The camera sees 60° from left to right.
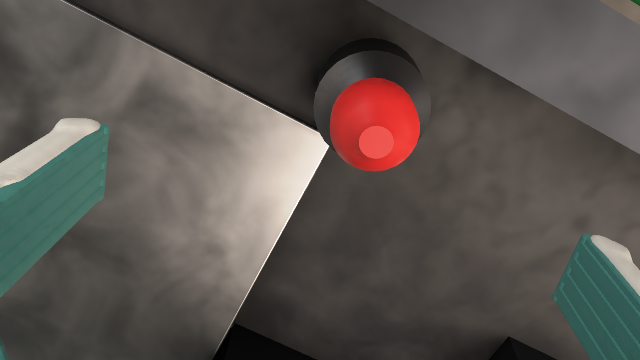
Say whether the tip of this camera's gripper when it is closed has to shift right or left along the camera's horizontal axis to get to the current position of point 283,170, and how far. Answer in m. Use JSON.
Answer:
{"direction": "left", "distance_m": 0.029}

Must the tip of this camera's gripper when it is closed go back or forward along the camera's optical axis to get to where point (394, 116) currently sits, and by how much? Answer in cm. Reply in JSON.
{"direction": "forward", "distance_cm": 8.7}

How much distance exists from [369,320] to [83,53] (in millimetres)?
262

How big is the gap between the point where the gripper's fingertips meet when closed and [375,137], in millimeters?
91

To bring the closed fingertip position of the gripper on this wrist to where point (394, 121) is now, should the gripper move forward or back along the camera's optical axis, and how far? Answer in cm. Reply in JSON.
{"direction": "forward", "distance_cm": 8.6}

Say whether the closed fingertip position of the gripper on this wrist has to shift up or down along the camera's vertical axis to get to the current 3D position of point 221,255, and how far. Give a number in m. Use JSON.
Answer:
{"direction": "down", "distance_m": 0.039}

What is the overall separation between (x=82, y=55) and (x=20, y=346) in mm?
208

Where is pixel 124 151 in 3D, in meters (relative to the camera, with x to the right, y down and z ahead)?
(-0.121, -0.018, 0.345)

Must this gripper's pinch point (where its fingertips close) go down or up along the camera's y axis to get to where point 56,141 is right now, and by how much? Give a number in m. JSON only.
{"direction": "up", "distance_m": 0.020}

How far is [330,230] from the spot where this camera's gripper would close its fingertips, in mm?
209

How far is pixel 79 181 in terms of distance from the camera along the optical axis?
150 millimetres

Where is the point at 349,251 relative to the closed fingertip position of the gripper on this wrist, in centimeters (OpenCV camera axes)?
(1.4, 3.9, 21.4)

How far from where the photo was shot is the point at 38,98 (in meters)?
0.34

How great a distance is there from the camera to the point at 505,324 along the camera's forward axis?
0.40 m

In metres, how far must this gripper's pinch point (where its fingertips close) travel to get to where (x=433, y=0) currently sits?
0.14

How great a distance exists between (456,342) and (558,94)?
8.40 inches

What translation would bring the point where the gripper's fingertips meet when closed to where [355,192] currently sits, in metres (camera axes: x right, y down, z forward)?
(0.017, -0.002, 0.196)

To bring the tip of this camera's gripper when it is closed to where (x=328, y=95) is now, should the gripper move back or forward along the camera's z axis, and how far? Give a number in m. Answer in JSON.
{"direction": "forward", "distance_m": 0.124}

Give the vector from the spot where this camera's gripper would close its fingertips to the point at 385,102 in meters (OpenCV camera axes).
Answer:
(0.024, -0.046, 0.088)

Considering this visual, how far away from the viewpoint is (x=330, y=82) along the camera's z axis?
296 millimetres
